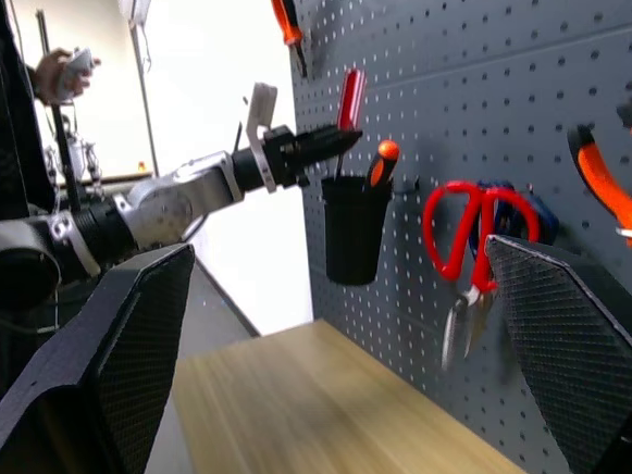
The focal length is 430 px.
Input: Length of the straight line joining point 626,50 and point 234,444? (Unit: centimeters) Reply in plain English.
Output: About 51.6 cm apart.
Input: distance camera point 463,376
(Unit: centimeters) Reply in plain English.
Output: I'd say 49.2 cm.
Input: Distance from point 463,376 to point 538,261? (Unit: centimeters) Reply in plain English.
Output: I get 45.3 cm.
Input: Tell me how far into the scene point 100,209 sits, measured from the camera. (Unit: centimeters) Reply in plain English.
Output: Looks like 37.7 cm.
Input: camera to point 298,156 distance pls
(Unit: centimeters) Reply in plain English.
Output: It's 40.4 cm away.
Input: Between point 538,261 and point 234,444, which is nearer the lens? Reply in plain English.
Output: Point 538,261.
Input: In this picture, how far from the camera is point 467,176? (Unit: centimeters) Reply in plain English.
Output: Close to 42.0 cm.
